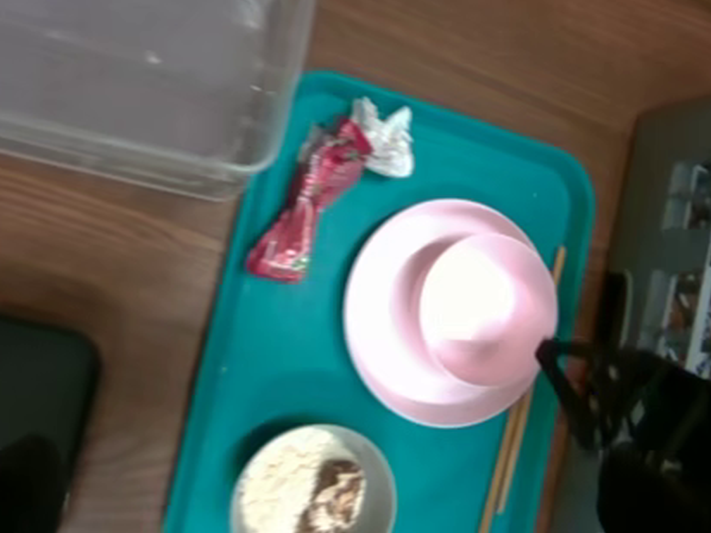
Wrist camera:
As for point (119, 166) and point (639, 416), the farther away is point (119, 166).
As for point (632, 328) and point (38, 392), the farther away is point (632, 328).
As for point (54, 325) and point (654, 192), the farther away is point (654, 192).
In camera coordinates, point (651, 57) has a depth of 0.56 m.
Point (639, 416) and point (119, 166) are 0.38 m apart.
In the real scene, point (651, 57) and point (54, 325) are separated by 0.59 m, point to point.
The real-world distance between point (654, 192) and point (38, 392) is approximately 0.53 m.
